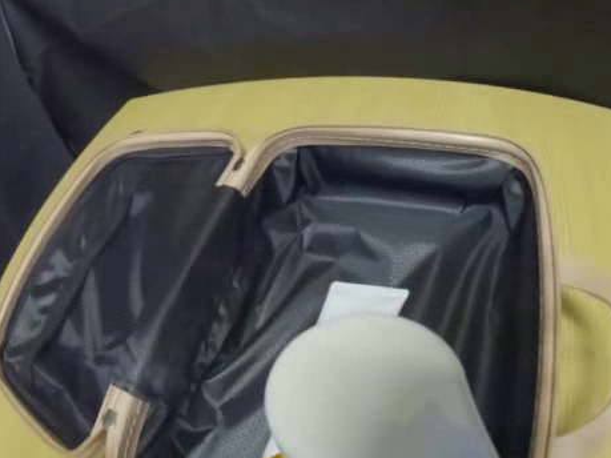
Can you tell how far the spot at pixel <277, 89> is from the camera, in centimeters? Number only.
63.1

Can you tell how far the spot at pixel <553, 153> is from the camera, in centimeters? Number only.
40.2

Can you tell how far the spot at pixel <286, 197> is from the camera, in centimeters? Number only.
42.5

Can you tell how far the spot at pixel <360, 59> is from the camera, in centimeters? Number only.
56.1

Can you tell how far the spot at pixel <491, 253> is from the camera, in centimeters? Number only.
33.7

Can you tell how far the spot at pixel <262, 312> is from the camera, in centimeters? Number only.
36.4

